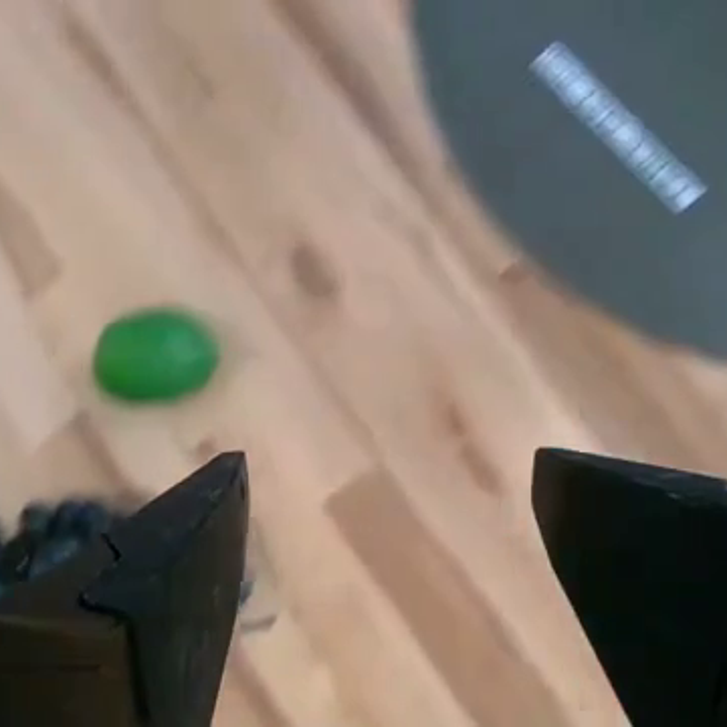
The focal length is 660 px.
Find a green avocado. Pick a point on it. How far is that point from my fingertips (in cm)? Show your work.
Where the fingertips would meet: pixel (396, 476), depth: about 10.9 cm
Green avocado: pixel (156, 346), depth: about 31.9 cm
Forward = object depth - fingertip depth = 31.9 - 10.9 = 21.0 cm
Right of the fingertips: about -9.6 cm
Down from the fingertips: about -2.8 cm
Straight-line distance = sqrt(forward^2 + right^2 + down^2) = sqrt(21.0^2 + (-9.6)^2 + (-2.8)^2) = 23.3 cm
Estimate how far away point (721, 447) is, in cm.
30.1
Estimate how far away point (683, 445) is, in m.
0.305
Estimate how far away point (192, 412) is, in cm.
36.0
